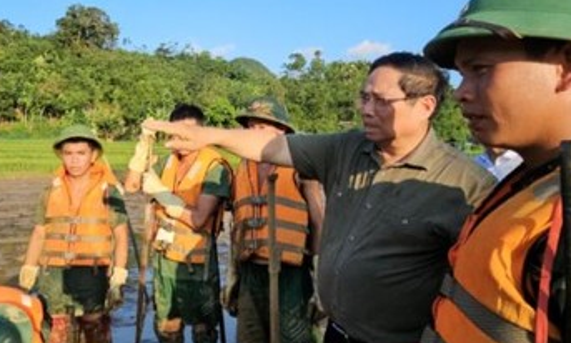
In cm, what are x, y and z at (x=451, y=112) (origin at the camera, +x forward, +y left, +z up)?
(5422, -1515, 551)

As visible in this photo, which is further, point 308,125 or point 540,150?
point 308,125

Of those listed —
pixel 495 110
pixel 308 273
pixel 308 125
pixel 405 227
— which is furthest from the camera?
pixel 308 125

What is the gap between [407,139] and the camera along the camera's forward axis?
273 cm

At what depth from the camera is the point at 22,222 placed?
14998 millimetres

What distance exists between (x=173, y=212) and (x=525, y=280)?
12.0 feet

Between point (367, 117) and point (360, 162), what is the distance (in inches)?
9.7

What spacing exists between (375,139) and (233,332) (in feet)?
17.8

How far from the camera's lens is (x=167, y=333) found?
199 inches

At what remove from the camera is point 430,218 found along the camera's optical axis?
2512 millimetres

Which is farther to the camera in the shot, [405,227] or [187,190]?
[187,190]

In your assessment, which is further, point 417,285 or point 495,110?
point 417,285

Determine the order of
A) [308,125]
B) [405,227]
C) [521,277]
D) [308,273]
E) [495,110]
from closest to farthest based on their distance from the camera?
1. [521,277]
2. [495,110]
3. [405,227]
4. [308,273]
5. [308,125]

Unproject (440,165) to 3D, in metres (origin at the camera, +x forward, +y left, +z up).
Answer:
(2.71, -0.70, 0.03)

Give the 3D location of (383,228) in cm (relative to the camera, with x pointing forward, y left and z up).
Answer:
(254, -42, -24)

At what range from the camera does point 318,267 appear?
2.83 m

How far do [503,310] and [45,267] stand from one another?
452 centimetres

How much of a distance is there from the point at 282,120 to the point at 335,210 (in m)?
2.09

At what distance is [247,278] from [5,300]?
1.84 m

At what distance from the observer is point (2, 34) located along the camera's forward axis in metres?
71.5

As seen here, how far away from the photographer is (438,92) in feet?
9.31

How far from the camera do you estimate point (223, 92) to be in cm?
7335

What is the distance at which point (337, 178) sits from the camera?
9.77 feet
